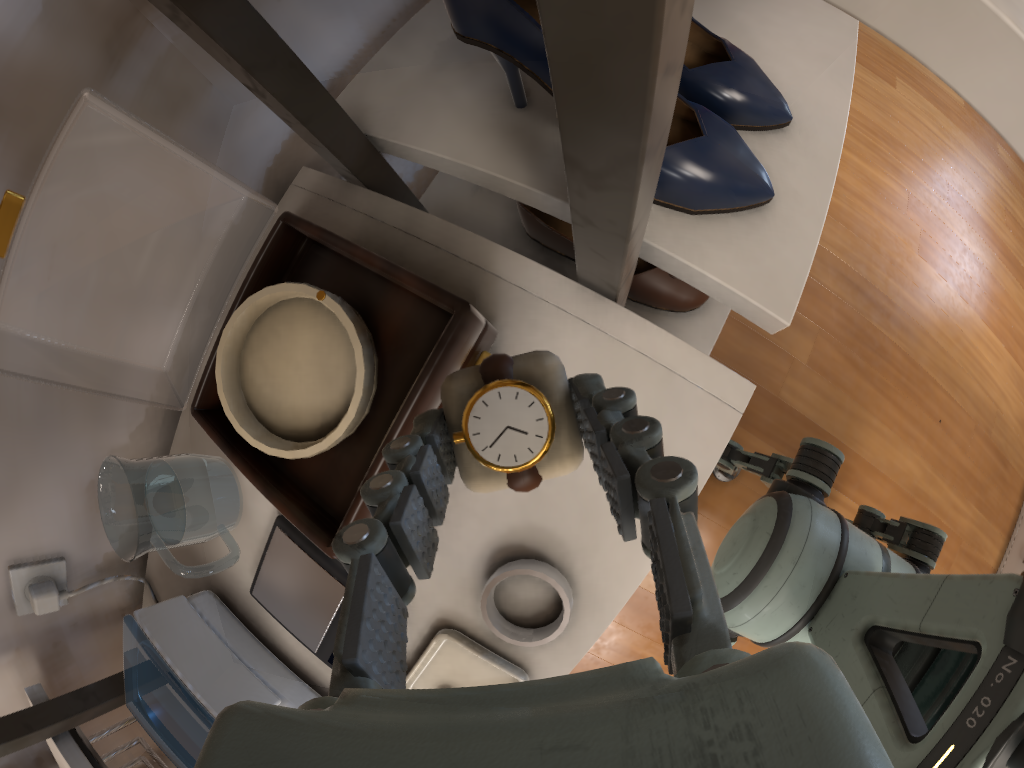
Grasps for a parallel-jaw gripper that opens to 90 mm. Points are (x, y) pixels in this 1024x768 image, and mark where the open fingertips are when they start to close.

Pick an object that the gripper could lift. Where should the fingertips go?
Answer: [[472, 578], [585, 615]]

